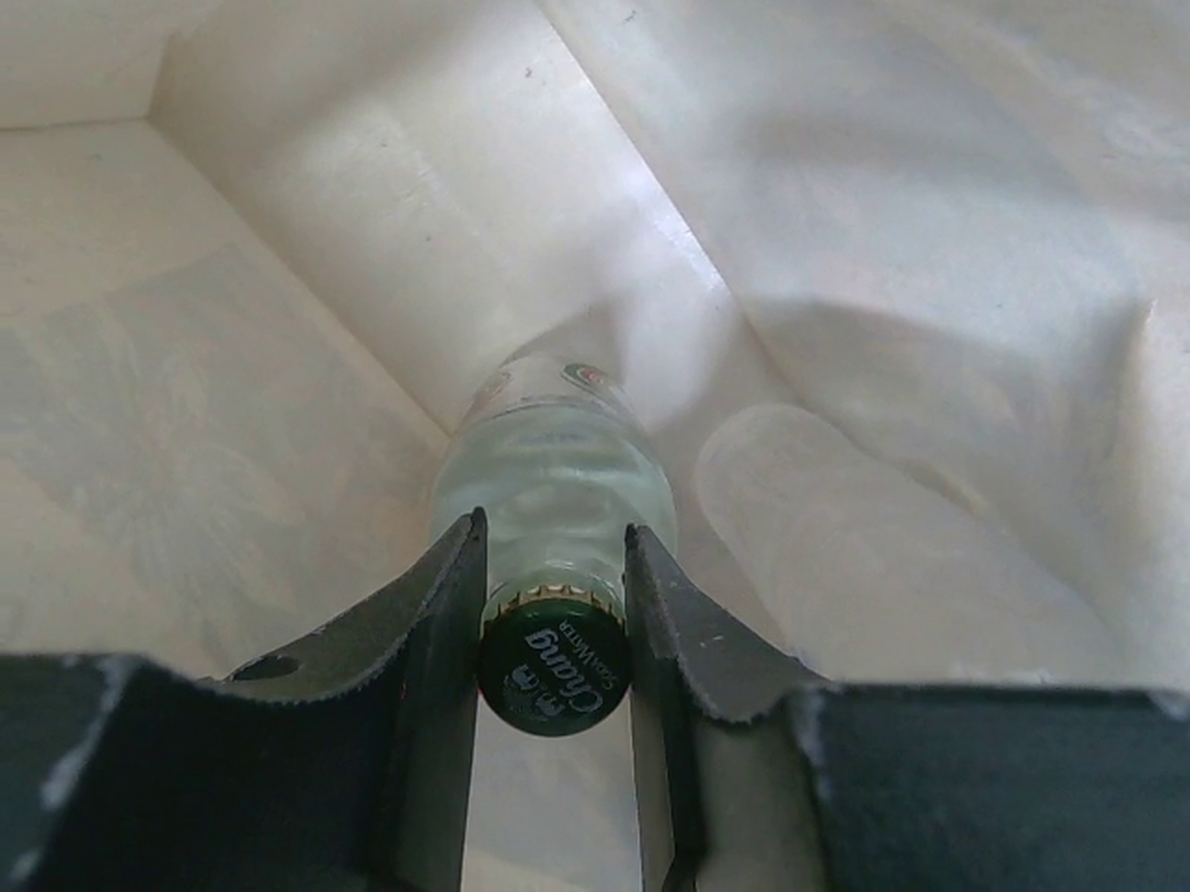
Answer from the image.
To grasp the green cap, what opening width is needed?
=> Approx. 2.5cm
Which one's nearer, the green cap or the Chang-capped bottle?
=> The green cap
